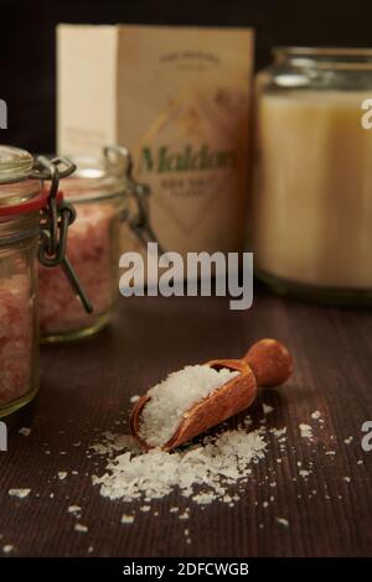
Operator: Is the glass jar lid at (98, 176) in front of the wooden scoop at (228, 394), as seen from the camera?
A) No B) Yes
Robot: A
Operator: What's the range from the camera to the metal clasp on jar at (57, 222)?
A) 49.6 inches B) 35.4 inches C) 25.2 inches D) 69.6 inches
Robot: C
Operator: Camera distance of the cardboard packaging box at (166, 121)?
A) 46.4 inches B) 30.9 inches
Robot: B
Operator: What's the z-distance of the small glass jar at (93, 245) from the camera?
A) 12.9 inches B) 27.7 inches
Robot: B
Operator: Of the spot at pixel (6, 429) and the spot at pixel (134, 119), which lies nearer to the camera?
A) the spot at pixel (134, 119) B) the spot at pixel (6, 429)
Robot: B
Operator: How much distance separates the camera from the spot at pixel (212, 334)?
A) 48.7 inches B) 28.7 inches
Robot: B
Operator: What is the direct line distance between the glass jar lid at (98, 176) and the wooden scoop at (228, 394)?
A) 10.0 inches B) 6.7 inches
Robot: B
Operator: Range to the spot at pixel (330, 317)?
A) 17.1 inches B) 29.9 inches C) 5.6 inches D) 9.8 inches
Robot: B
